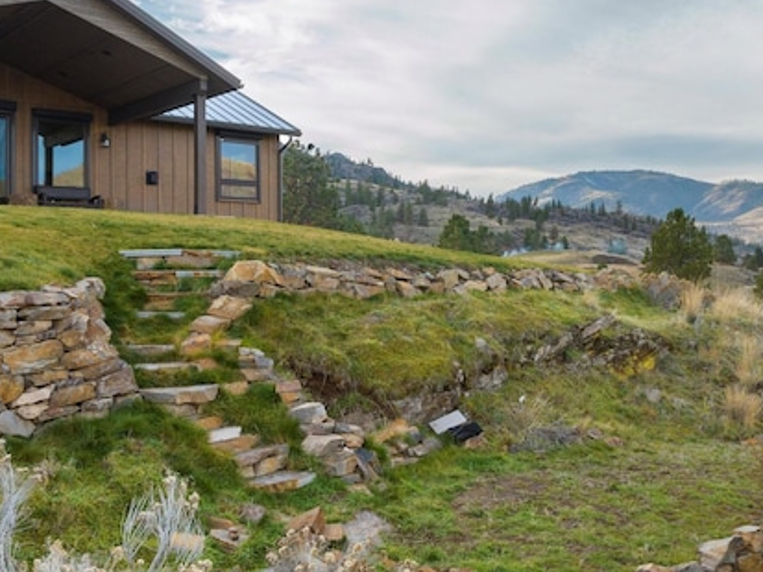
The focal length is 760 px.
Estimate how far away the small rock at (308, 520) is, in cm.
471.5
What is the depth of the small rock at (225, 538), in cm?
452.3
